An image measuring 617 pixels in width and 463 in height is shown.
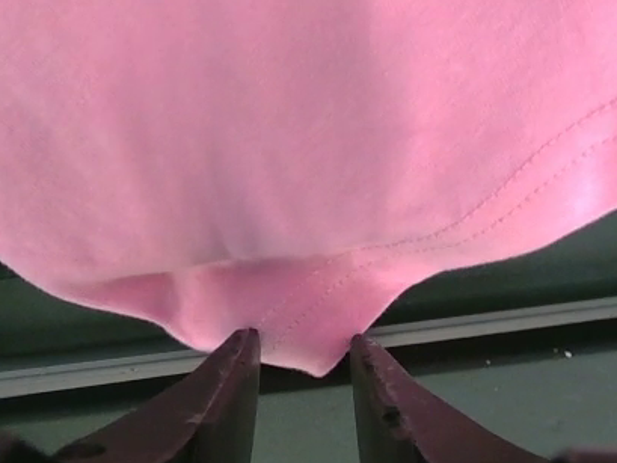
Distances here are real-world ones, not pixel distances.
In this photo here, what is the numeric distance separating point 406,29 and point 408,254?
47 millimetres

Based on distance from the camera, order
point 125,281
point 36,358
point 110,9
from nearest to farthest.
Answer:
1. point 110,9
2. point 125,281
3. point 36,358

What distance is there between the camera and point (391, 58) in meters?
0.114

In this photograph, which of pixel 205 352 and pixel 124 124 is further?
pixel 205 352

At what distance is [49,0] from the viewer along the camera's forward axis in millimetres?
107

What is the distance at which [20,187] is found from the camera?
0.404 feet

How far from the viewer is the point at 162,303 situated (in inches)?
5.44

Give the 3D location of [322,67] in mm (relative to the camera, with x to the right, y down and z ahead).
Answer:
(3, -31, 114)

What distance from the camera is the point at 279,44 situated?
0.367 feet

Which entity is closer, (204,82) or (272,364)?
(204,82)

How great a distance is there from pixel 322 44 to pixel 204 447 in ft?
0.243

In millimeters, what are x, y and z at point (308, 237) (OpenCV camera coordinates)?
(0, 1, 130)

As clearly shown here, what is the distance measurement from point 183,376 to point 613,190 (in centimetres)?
11.4

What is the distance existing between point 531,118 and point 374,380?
0.060 meters

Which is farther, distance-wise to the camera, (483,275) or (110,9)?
(483,275)

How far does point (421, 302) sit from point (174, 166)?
0.223ft

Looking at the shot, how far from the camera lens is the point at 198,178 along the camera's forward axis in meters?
0.123

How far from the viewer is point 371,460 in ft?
0.358

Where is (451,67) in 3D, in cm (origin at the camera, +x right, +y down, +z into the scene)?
(2.7, -3.1, 11.5)

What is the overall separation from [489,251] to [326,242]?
0.118 feet

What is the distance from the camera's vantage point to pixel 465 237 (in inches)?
5.03

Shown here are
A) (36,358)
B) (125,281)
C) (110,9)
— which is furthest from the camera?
(36,358)

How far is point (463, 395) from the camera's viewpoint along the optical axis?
0.154 meters
